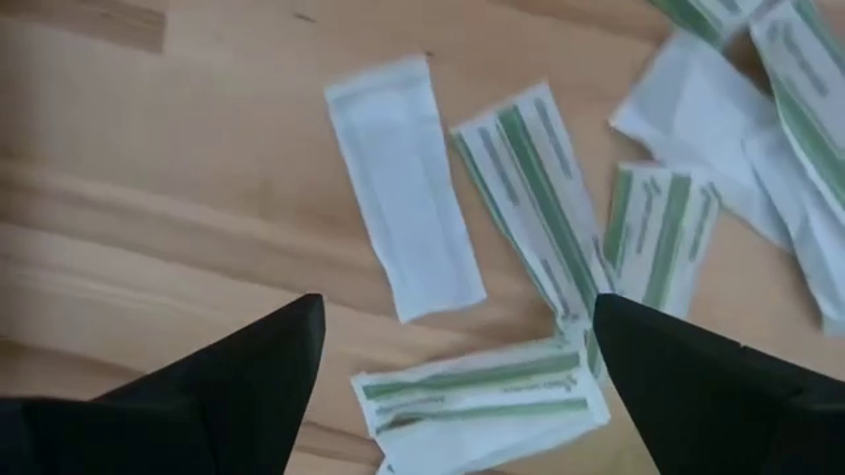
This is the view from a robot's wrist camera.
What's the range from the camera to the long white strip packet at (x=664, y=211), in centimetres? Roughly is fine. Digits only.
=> 15
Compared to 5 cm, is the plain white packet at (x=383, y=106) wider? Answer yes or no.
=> no
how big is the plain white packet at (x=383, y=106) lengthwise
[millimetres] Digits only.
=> 86
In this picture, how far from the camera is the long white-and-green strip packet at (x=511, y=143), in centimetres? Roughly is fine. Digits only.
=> 14
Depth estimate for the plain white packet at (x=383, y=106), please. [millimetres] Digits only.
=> 137
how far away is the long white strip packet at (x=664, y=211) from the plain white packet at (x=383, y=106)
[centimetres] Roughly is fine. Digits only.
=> 10
